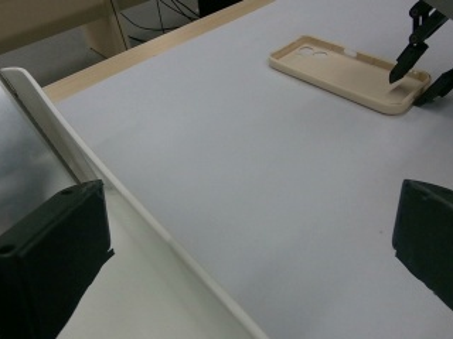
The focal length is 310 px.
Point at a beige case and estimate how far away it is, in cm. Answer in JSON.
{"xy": [344, 67], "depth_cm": 37.1}
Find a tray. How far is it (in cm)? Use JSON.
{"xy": [68, 133], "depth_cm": 17.2}
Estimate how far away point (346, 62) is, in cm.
37.8
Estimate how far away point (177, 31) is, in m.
0.533
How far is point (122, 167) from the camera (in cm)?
28.3
